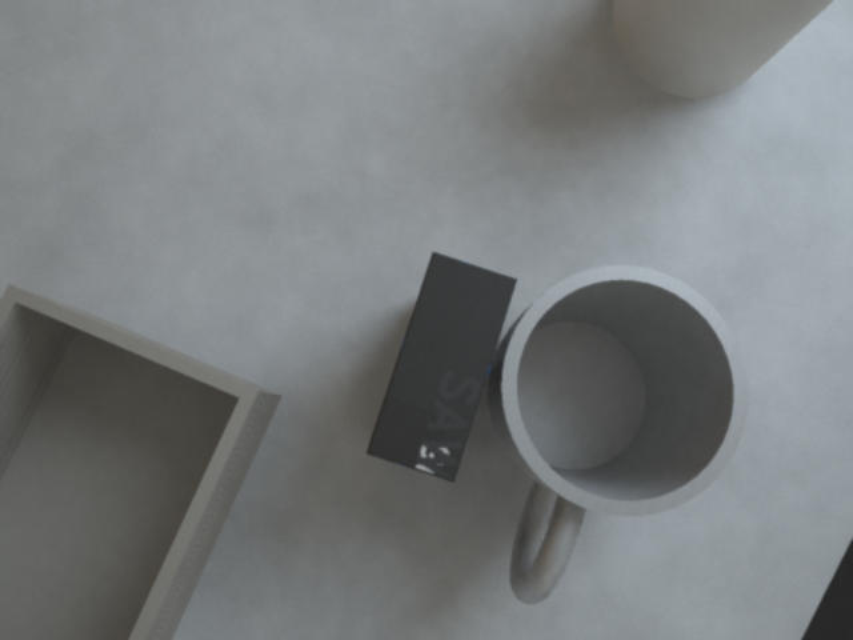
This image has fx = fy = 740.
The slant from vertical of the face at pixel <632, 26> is 0 deg.
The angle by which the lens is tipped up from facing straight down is 8 deg.
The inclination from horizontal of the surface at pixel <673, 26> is 90 deg.
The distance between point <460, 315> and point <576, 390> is 96 mm.
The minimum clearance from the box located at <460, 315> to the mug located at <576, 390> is 5 mm.
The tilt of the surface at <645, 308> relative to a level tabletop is 87 deg.
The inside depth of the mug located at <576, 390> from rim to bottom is 66 mm.
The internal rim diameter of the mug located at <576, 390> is 69 mm.
